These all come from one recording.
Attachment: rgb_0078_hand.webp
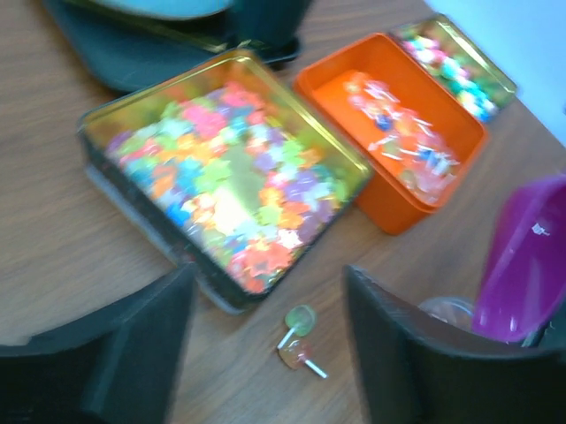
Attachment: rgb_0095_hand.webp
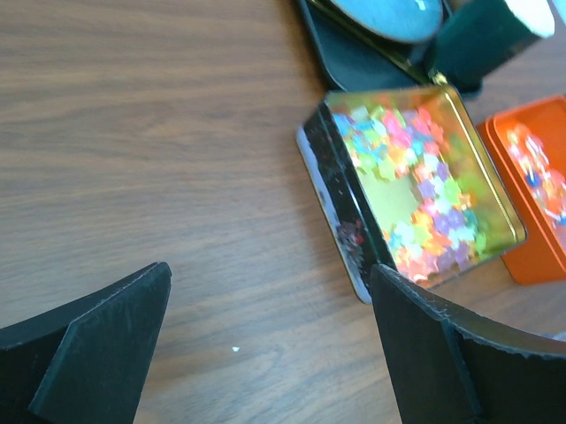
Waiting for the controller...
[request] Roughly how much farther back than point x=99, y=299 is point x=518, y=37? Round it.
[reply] 23 cm
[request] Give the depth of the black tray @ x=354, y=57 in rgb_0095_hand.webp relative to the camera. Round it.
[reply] 38 cm
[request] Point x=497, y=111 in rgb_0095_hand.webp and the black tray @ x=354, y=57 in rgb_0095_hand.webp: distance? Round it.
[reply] 23 cm
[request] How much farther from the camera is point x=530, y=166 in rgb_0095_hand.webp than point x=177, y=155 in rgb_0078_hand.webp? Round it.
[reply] 16 cm
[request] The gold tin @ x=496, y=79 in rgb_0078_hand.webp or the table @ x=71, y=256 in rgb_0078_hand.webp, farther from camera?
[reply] The gold tin
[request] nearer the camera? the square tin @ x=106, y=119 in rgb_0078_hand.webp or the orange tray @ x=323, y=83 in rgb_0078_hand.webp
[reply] The square tin
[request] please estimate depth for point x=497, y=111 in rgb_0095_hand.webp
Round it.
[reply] 47 cm
